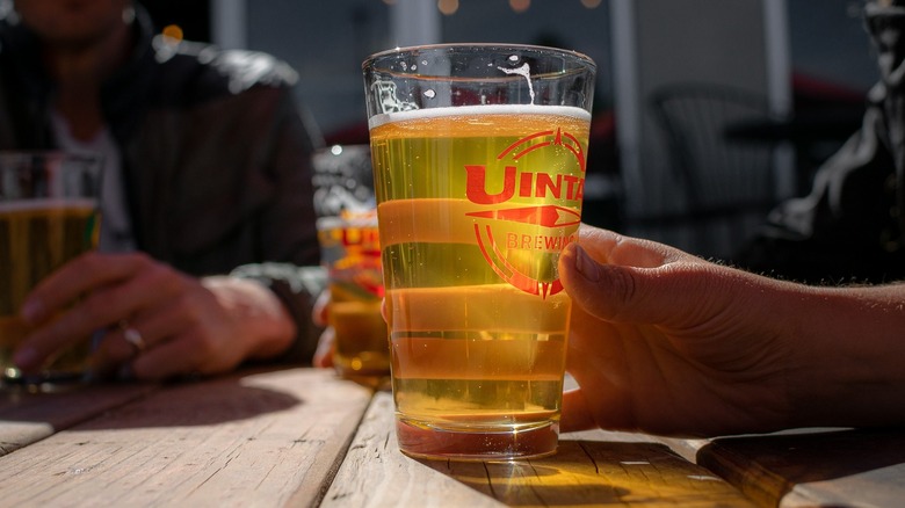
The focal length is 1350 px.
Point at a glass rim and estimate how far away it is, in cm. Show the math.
Pixel: (477, 48)
Opposite edges: (370, 55), (595, 64)
Span in the image = √((595 − 370)² + (64 − 55)²) = 225 px
Physical span ≈ 8.7 cm
Distance from the camera = focal length × physical span / span in the image = 1350 × 8.7 / 225 = 52.2 cm
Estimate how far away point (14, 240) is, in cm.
72.4
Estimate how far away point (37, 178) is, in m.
0.72
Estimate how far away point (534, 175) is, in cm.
50.0
